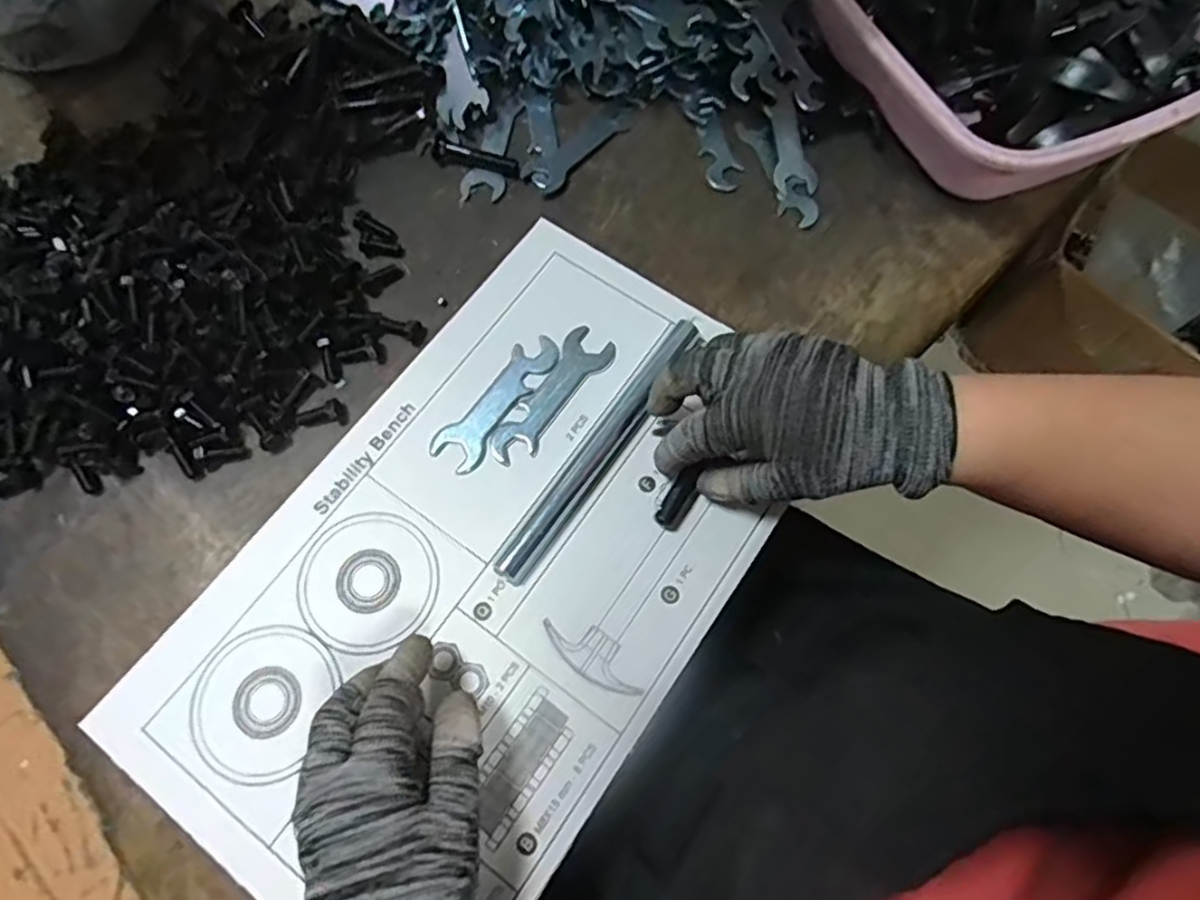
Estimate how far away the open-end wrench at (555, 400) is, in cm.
38.8
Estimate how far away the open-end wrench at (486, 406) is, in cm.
38.8
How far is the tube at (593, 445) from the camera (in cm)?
37.1
